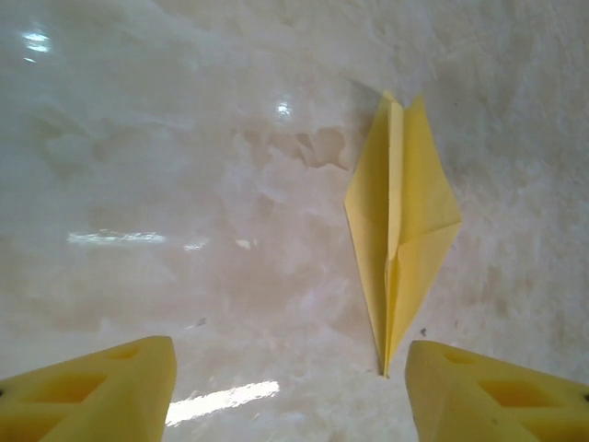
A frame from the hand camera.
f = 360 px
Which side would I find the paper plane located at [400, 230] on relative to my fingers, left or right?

Should be right.

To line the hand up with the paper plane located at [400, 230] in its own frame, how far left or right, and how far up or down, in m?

You'd move 0.075 m right and 0.041 m down.

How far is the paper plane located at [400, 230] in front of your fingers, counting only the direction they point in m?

0.153 m in the pointing direction.

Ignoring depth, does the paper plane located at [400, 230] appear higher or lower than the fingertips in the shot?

In the shot, the paper plane located at [400, 230] appears higher than the fingertips.

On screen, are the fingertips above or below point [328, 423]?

In the photo, the fingertips are above point [328, 423].

